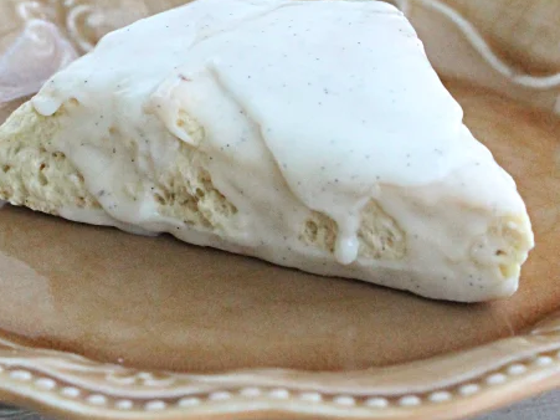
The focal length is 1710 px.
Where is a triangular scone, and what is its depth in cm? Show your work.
Position in the image: (272, 148)
Edge pixels: (26, 103), (522, 200)
Size in pixels = √((522 - 26)² + (200 - 103)²) = 505 px
True size ≈ 10.2 cm
Depth = focal length × true size / size in pixels = 1710 × 10.2 / 505 = 34.5 cm
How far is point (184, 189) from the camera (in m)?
0.351
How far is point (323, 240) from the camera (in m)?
0.341
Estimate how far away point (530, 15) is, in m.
0.403
